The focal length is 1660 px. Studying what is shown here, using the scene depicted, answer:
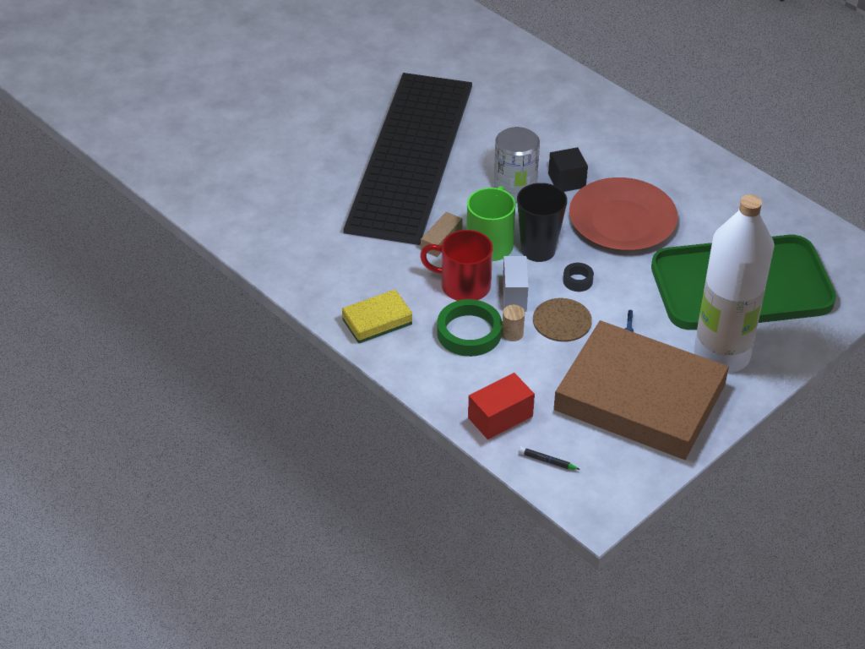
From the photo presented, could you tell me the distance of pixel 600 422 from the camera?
2447 mm

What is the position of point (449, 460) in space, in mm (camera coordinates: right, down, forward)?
(35, 271, 3311)

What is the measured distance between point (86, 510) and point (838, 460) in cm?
149.1

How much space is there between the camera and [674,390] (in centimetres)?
245.2

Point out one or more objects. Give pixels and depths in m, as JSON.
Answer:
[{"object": "cylinder", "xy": [513, 323], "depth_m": 2.550}, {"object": "box", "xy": [441, 231], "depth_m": 2.716}]

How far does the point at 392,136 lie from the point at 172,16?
57.1 cm

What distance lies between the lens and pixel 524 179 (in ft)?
9.081

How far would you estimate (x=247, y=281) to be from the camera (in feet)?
8.758

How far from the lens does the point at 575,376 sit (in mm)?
2471

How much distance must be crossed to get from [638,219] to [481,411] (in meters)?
0.541

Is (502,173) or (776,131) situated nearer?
(502,173)

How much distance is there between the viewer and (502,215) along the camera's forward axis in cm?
272.5

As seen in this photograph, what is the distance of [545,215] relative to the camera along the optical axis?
261.7 cm

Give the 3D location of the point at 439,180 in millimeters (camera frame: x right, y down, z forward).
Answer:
(12, -246, 2826)

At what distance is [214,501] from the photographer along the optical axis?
3235 mm

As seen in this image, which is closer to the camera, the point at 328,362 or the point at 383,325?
the point at 383,325

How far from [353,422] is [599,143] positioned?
2.725 feet

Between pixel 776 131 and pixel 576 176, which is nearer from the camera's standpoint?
pixel 576 176
